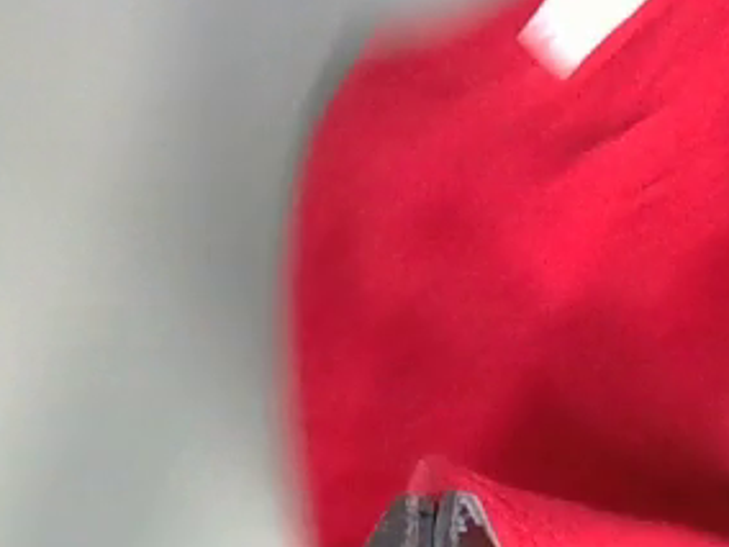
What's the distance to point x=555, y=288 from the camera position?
320 mm.

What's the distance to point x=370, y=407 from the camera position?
321 mm.

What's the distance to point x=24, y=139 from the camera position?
313 mm.

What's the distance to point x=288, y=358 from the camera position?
325 mm.

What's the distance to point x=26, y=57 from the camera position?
310 mm.

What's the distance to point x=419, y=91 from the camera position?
314 mm.

